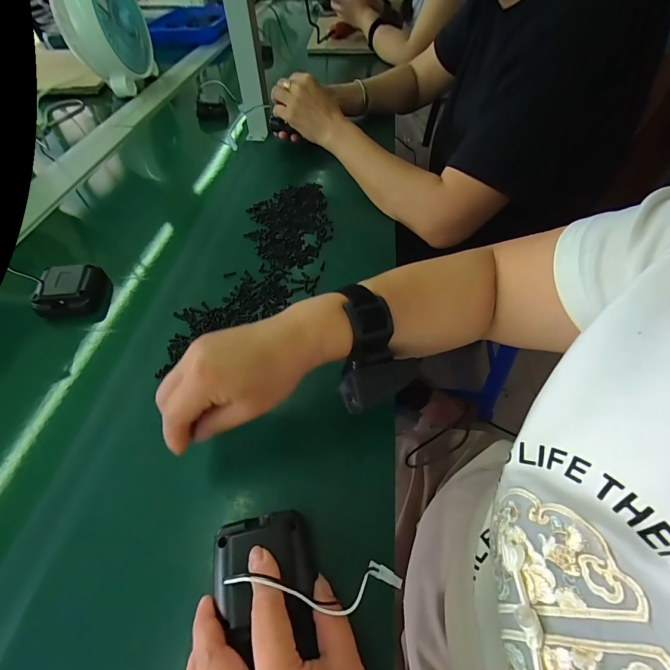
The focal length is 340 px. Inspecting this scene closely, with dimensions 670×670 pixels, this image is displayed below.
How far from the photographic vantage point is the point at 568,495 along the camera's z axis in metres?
0.190

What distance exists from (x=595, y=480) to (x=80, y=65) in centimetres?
120.2

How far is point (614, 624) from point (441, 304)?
0.700 ft

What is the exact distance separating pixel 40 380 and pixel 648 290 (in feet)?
2.737

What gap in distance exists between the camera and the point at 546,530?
188mm

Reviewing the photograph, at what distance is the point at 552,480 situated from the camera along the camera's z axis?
0.202 m

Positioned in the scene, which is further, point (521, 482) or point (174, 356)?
point (174, 356)

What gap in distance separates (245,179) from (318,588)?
651mm

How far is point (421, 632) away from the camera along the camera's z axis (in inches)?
12.74

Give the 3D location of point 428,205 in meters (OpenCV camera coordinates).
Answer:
(0.126, -0.173, 0.458)

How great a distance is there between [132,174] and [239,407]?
3.462 ft

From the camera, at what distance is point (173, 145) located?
1031 mm

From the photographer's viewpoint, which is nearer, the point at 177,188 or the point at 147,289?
the point at 147,289

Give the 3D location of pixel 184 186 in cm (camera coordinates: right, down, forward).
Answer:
(-50.0, -49.2, 113.6)

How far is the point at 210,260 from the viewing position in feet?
1.607

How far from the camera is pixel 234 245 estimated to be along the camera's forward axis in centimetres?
48.7

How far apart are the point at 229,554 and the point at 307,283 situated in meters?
0.293

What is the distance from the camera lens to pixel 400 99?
0.755 m

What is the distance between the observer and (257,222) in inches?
20.14

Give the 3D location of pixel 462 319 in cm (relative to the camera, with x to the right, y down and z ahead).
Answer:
(11.2, -1.3, 30.1)

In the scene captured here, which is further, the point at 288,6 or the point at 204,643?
the point at 288,6

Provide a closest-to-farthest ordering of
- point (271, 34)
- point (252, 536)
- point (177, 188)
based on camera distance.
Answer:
point (252, 536) → point (177, 188) → point (271, 34)

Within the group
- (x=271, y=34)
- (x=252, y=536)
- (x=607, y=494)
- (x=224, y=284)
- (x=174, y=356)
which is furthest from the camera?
(x=271, y=34)
